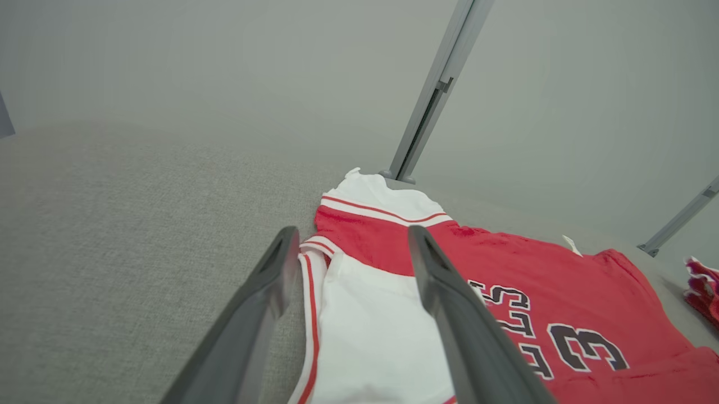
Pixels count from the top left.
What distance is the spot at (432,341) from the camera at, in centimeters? 19.1 cm
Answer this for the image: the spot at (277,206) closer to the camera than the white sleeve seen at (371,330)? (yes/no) no
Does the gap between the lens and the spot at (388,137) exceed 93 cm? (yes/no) no
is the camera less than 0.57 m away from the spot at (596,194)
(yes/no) no
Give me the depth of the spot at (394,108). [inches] 25.9 in
